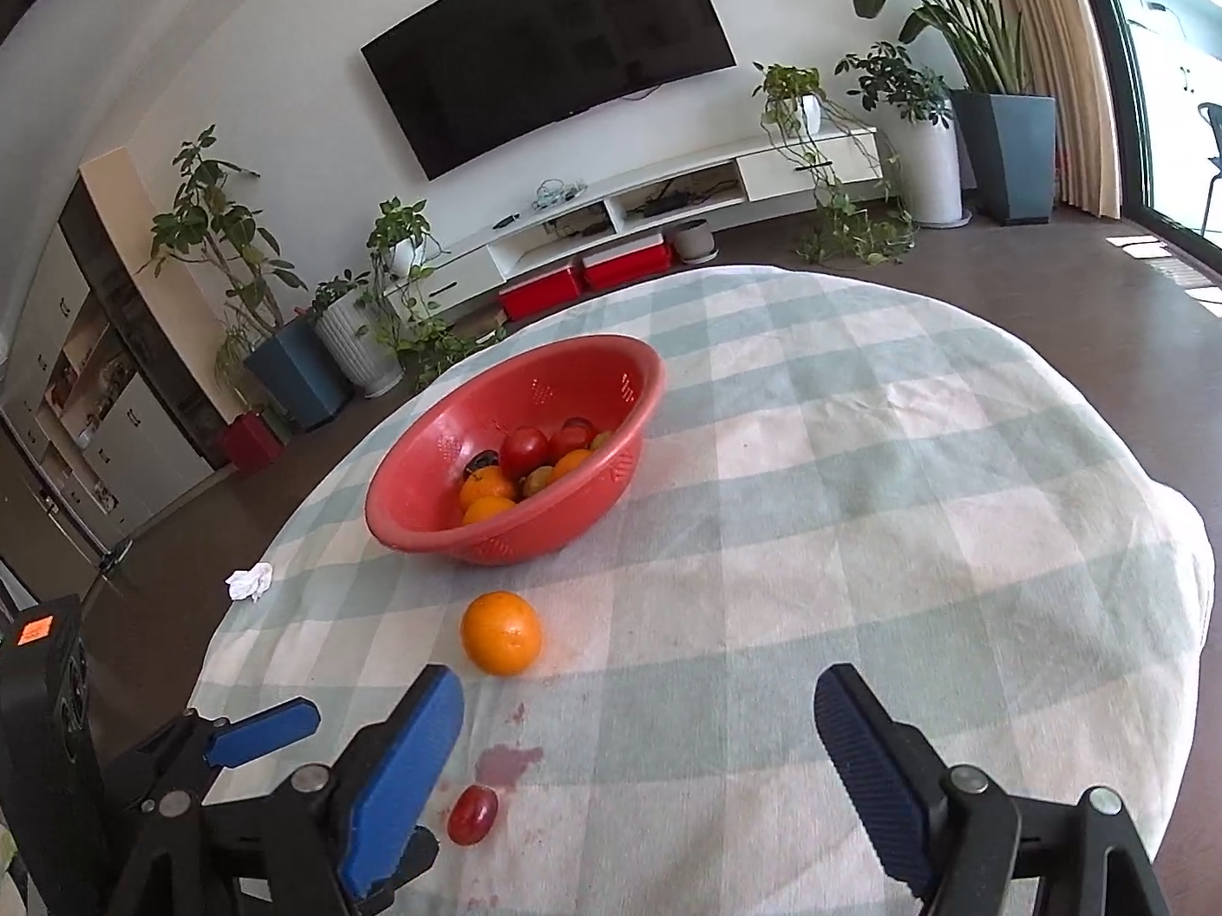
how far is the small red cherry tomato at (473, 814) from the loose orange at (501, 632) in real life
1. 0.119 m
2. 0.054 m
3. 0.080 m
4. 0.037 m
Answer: 3
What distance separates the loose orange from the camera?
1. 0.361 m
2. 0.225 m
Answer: 2
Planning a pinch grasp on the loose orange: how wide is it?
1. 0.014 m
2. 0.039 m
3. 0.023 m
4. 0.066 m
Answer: 2
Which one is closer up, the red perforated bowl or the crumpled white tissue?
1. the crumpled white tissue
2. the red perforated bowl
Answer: 2
